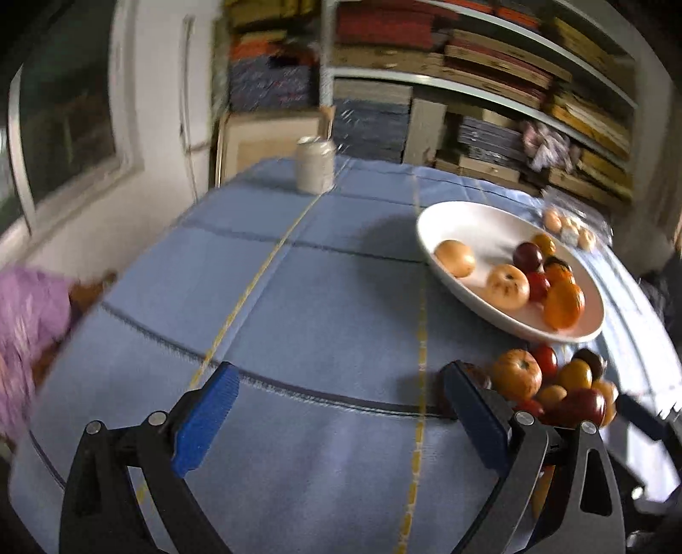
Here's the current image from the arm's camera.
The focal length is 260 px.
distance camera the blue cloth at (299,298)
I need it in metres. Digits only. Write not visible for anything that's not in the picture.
0.230
